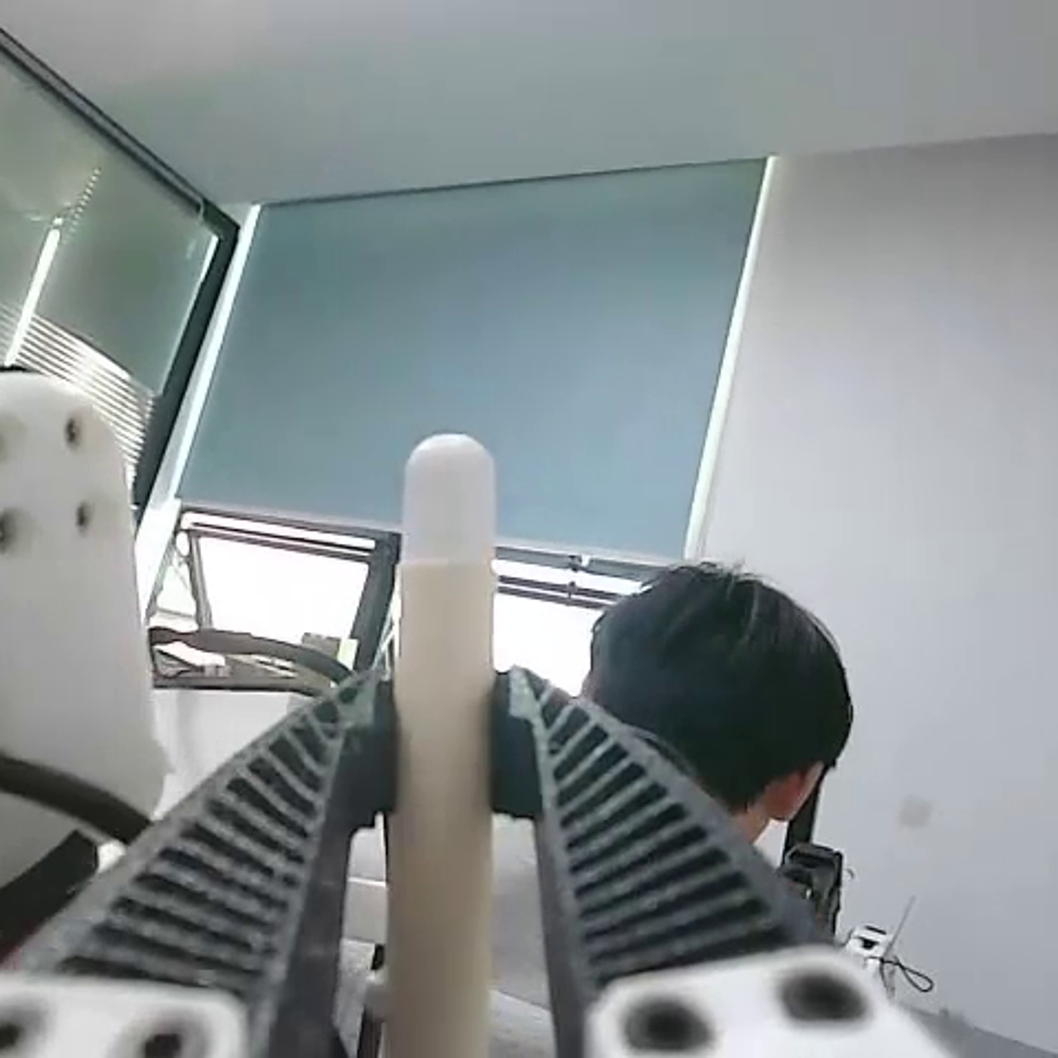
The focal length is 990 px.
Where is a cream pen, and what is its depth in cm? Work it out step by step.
Location: (448, 576)
Edges: (399, 745), (485, 747)
Apparent size = √((485 - 399)² + (747 - 745)²) = 86 px
Real size ≈ 1.2 cm
Distance = focal length · real size / apparent size = 990 · 1.2 / 86 = 13.8 cm
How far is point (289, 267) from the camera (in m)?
3.244
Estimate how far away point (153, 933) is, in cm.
8.5
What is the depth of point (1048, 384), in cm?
201.2
